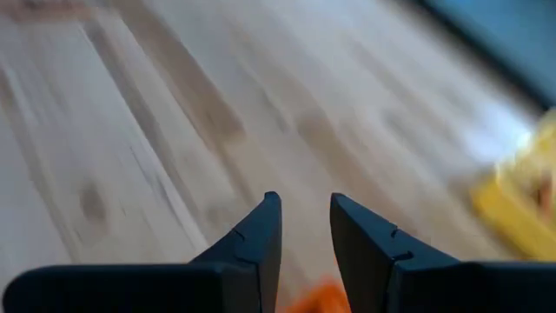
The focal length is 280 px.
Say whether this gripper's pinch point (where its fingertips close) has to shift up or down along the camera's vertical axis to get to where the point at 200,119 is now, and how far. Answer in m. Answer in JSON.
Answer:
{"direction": "up", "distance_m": 0.057}

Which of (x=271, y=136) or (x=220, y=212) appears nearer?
(x=220, y=212)

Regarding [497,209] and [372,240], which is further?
[497,209]

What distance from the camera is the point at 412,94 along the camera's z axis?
0.345 m

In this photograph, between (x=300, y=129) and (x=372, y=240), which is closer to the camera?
(x=372, y=240)

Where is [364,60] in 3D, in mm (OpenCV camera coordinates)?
(104, -124, 363)

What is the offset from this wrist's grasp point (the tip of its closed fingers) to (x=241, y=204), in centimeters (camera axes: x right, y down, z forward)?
(-5.0, 2.6, 14.9)

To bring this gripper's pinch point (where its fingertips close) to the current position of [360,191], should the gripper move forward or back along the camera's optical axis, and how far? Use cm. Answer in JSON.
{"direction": "forward", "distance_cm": 16.9}

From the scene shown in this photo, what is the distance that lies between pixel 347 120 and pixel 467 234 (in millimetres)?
163

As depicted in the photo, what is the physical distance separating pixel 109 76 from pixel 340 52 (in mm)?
275

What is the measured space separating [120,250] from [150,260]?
0.087 feet

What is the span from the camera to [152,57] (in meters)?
0.326

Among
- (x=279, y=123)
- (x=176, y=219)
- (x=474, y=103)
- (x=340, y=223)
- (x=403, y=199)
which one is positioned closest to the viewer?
(x=340, y=223)

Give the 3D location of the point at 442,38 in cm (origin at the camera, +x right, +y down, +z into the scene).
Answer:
(22.7, -16.8, 40.0)

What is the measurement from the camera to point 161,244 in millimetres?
235

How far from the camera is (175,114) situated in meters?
0.295

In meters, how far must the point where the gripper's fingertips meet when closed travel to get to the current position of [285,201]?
0.158

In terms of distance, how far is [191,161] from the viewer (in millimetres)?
273

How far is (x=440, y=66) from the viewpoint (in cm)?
37.4

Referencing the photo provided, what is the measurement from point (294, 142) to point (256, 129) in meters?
0.041

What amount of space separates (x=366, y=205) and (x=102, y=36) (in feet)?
1.168

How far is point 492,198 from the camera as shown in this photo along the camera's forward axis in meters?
0.251

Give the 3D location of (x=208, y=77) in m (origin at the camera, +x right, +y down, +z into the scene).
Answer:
(-0.086, -0.090, 0.322)

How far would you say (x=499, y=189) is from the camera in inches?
9.39

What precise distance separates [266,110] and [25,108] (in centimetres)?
24.1

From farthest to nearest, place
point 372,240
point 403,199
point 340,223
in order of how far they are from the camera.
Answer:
point 403,199, point 340,223, point 372,240

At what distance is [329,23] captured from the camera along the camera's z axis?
389 millimetres
